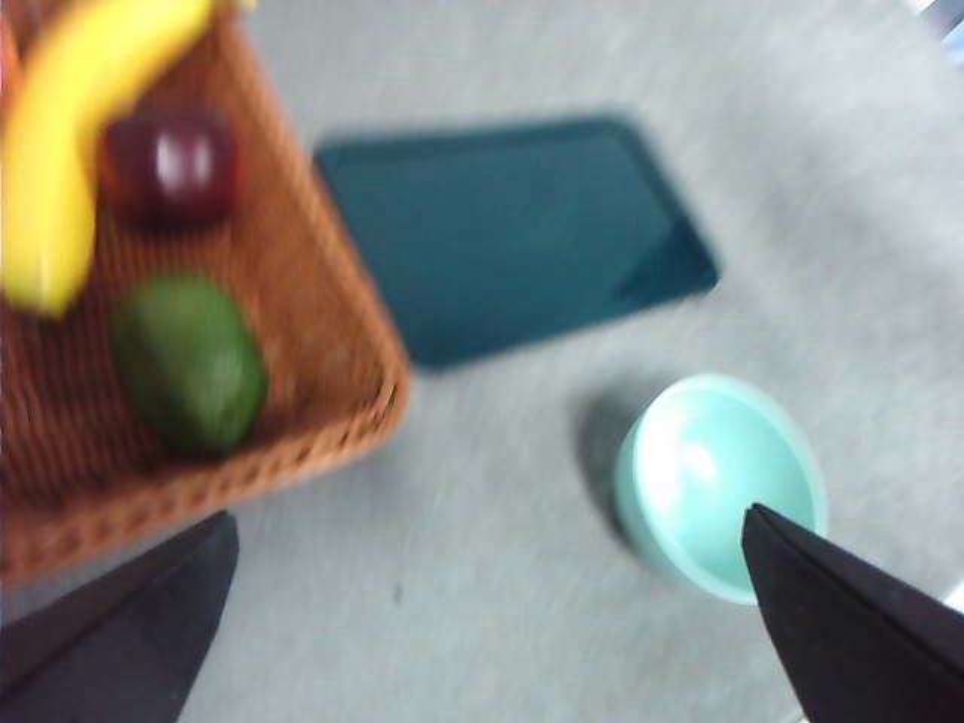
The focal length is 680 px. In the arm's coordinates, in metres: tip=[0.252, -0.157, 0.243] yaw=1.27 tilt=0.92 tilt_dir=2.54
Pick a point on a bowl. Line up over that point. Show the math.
Bowl: pixel (711, 451)
Spot straight below the gripper: (315, 657)
Offset right in the image ≈ 0.228 m
Offset up in the image ≈ 0.124 m
Image right, in the arm's axes = (cos(yaw), sin(yaw)) = (cos(1.27), sin(1.27)) = (0.296, 0.955)
Image up, in the arm's axes = (-sin(yaw), cos(yaw)) = (-0.955, 0.296)
Move = offset right · image right + offset up · image up = 0.228 · (0.296, 0.955) + 0.124 · (-0.955, 0.296) = (-0.051, 0.254) m
Target = tip + move = (0.252, -0.157) + (-0.051, 0.254) = (0.201, 0.097) m
Distance to move = √((-0.051)² + 0.254²) = 0.259 m
Lined up to begin with (within 0.02 m)? 0.259 ≥ 0.02, so no
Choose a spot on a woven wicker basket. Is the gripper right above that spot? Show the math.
Woven wicker basket: pixel (88, 481)
Spot straight below the gripper: (315, 657)
Offset right in the image ≈ -0.105 m
Offset up in the image ≈ 0.065 m
Image right, in the arm's axes = (cos(yaw), sin(yaw)) = (cos(1.27), sin(1.27)) = (0.296, 0.955)
Image up, in the arm's axes = (-sin(yaw), cos(yaw)) = (-0.955, 0.296)
Move = offset right · image right + offset up · image up = -0.105 · (0.296, 0.955) + 0.065 · (-0.955, 0.296) = (-0.093, -0.081) m
Target = tip + move = (0.252, -0.157) + (-0.093, -0.081) = (0.159, -0.238) m
Distance to move = √((-0.093)² + (-0.081)²) = 0.123 m
Lined up (within 0.02 m)? 0.123 ≥ 0.02, so no
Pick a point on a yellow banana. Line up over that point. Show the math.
Yellow banana: pixel (106, 48)
Spot straight below the gripper: (315, 657)
Offset right in the image ≈ -0.136 m
Offset up in the image ≈ 0.251 m
Image right, in the arm's axes = (cos(yaw), sin(yaw)) = (cos(1.27), sin(1.27)) = (0.296, 0.955)
Image up, in the arm's axes = (-sin(yaw), cos(yaw)) = (-0.955, 0.296)
Move = offset right · image right + offset up · image up = -0.136 · (0.296, 0.955) + 0.251 · (-0.955, 0.296) = (-0.280, -0.056) m
Target = tip + move = (0.252, -0.157) + (-0.280, -0.056) = (-0.028, -0.213) m
Distance to move = √((-0.280)² + (-0.056)²) = 0.286 m
Lined up to begin with (within 0.02 m)? 0.286 ≥ 0.02, so no
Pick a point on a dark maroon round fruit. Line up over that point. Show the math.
Dark maroon round fruit: pixel (169, 164)
Spot straight below the gripper: (315, 657)
Offset right in the image ≈ -0.097 m
Offset up in the image ≈ 0.191 m
Image right, in the arm's axes = (cos(yaw), sin(yaw)) = (cos(1.27), sin(1.27)) = (0.296, 0.955)
Image up, in the arm's axes = (-sin(yaw), cos(yaw)) = (-0.955, 0.296)
Move = offset right · image right + offset up · image up = -0.097 · (0.296, 0.955) + 0.191 · (-0.955, 0.296) = (-0.211, -0.036) m
Target = tip + move = (0.252, -0.157) + (-0.211, -0.036) = (0.041, -0.193) m
Distance to move = √((-0.211)² + (-0.036)²) = 0.214 m
Lined up to begin with (within 0.02 m)? 0.214 ≥ 0.02, so no
